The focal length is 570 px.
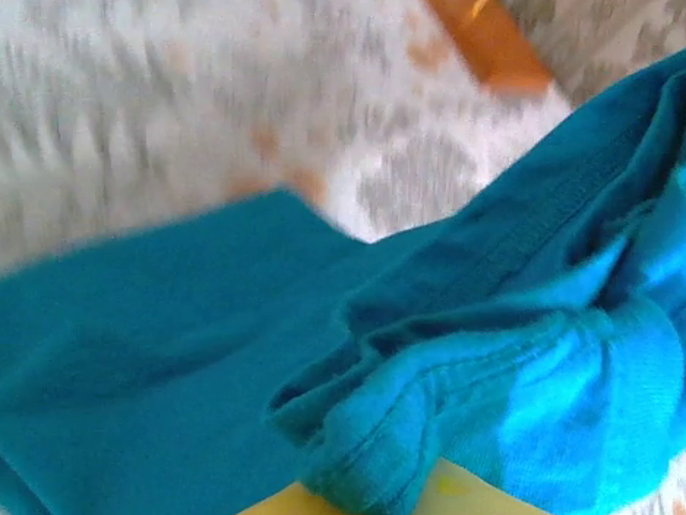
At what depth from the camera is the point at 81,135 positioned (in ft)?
1.05

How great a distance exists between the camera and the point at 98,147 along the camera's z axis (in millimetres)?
320

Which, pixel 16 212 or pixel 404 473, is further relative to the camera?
pixel 16 212

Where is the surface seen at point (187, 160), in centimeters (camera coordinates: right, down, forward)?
(-9.1, -5.7, 34.6)

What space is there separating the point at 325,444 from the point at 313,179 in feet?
1.07

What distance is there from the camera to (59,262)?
27.1 cm

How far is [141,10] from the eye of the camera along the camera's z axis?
39.3 centimetres

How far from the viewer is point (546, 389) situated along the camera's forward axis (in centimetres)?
9.8

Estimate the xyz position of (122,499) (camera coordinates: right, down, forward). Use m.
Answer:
(-0.082, 0.090, 0.211)

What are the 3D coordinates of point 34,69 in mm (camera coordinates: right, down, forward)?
(-169, -103, 327)

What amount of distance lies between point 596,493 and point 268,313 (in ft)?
0.67

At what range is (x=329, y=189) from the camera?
0.39m

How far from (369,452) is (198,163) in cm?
30.1

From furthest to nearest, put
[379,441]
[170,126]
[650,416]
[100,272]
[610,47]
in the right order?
[610,47] > [170,126] > [100,272] > [650,416] > [379,441]

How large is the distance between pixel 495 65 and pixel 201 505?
526 millimetres

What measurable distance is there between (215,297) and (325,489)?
0.754 feet

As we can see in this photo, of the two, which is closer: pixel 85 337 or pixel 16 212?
pixel 85 337

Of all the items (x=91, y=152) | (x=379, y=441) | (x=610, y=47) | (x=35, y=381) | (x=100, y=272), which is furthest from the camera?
(x=610, y=47)

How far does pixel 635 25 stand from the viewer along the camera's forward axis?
2.133 ft

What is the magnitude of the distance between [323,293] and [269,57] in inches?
8.53

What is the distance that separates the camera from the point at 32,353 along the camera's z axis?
0.775 ft

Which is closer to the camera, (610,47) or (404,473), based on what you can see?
(404,473)

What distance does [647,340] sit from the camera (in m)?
0.11
